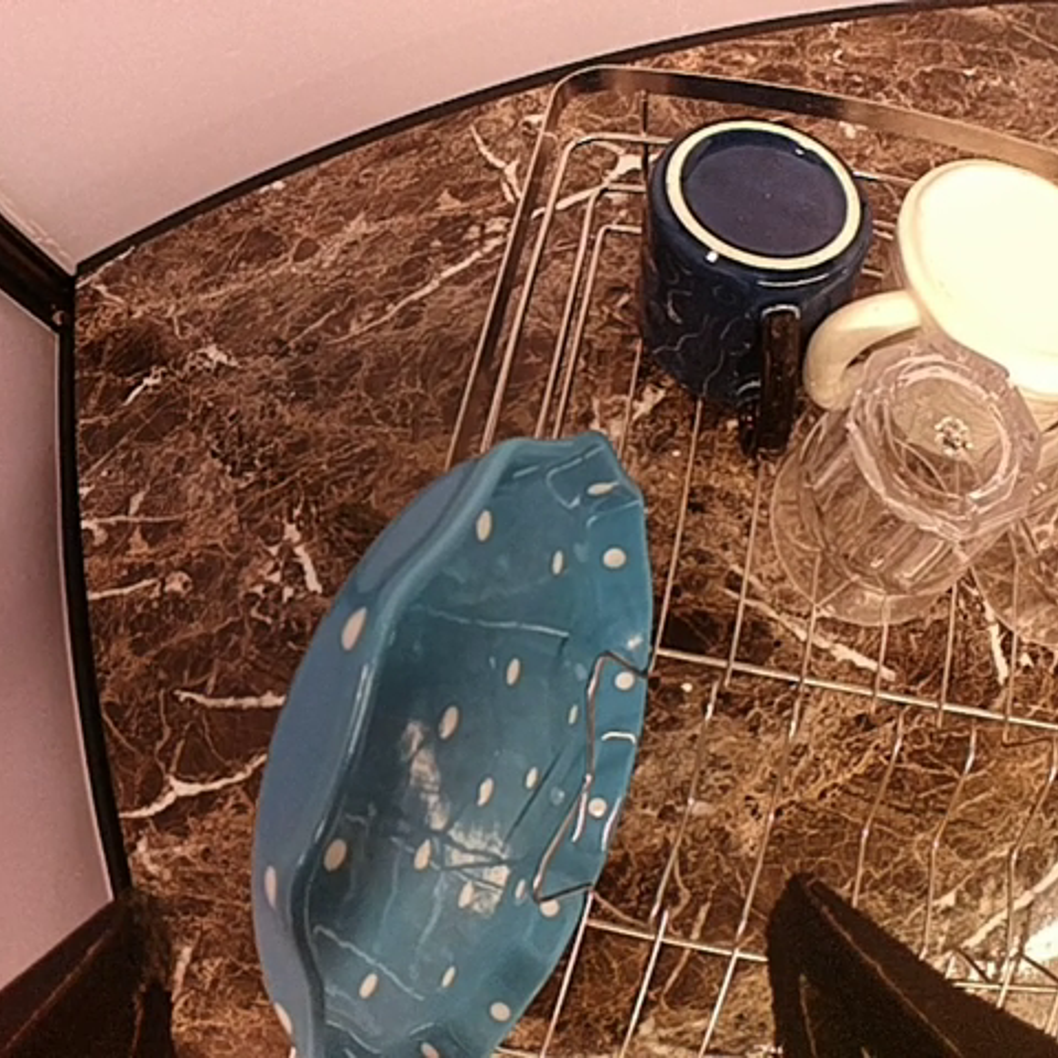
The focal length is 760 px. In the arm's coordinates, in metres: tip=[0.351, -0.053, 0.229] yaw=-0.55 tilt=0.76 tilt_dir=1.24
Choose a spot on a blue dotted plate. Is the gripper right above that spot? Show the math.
Blue dotted plate: at (444, 787)
Spot straight below the gripper: (564, 833)
Offset right in the picture: about -0.025 m
Offset up in the picture: about 0.019 m
Picture right, in the arm's axes = (cos(yaw), sin(yaw)) = (cos(-0.55), sin(-0.55)) = (0.853, -0.523)
Picture up, in the arm's axes = (-sin(yaw), cos(yaw)) = (0.523, 0.853)
Move = offset right * picture right + offset up * picture up = -0.025 * (0.853, -0.523) + 0.019 * (0.523, 0.853) = (-0.011, 0.029) m
Goal = tip + move = (0.351, -0.053) + (-0.011, 0.029) = (0.340, -0.024) m
Distance to move = sqrt((-0.011)^2 + 0.029^2) = 0.031 m
Lined up (within 0.02 m)? 0.031 >= 0.02, so no
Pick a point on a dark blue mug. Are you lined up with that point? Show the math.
Dark blue mug: at (759, 225)
Spot straight below the gripper: (564, 833)
Offset right in the picture: about 0.083 m
Offset up in the picture: about 0.189 m
Picture right, in the arm's axes = (cos(yaw), sin(yaw)) = (cos(-0.55), sin(-0.55)) = (0.853, -0.523)
Picture up, in the arm's axes = (-sin(yaw), cos(yaw)) = (0.523, 0.853)
Move = offset right * picture right + offset up * picture up = 0.083 * (0.853, -0.523) + 0.189 * (0.523, 0.853) = (0.170, 0.118) m
Goal = tip + move = (0.351, -0.053) + (0.170, 0.118) = (0.521, 0.065) m
Distance to move = sqrt(0.170^2 + 0.118^2) = 0.207 m
Lined up (within 0.02 m)? 0.207 >= 0.02, so no
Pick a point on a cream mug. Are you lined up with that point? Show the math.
Cream mug: at (1012, 270)
Spot straight below the gripper: (564, 833)
Offset right in the picture: about 0.176 m
Offset up in the picture: about 0.169 m
Picture right, in the arm's axes = (cos(yaw), sin(yaw)) = (cos(-0.55), sin(-0.55)) = (0.853, -0.523)
Picture up, in the arm's axes = (-sin(yaw), cos(yaw)) = (0.523, 0.853)
Move = offset right * picture right + offset up * picture up = 0.176 * (0.853, -0.523) + 0.169 * (0.523, 0.853) = (0.239, 0.052) m
Goal = tip + move = (0.351, -0.053) + (0.239, 0.052) = (0.590, -0.001) m
Distance to move = sqrt(0.239^2 + 0.052^2) = 0.245 m
Lined up (within 0.02 m)? 0.245 >= 0.02, so no
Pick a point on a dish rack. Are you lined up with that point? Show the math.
Dish rack: at (973, 781)
Spot straight below the gripper: (564, 833)
Offset right in the picture: about 0.175 m
Offset up in the picture: about 0.001 m
Picture right, in the arm's axes = (cos(yaw), sin(yaw)) = (cos(-0.55), sin(-0.55)) = (0.853, -0.523)
Picture up, in the arm's axes = (-sin(yaw), cos(yaw)) = (0.523, 0.853)
Move = offset right * picture right + offset up * picture up = 0.175 * (0.853, -0.523) + 0.001 * (0.523, 0.853) = (0.150, -0.091) m
Goal = tip + move = (0.351, -0.053) + (0.150, -0.091) = (0.501, -0.144) m
Distance to move = sqrt(0.150^2 + (-0.091)^2) = 0.175 m
Lined up (within 0.02 m)? 0.175 >= 0.02, so no
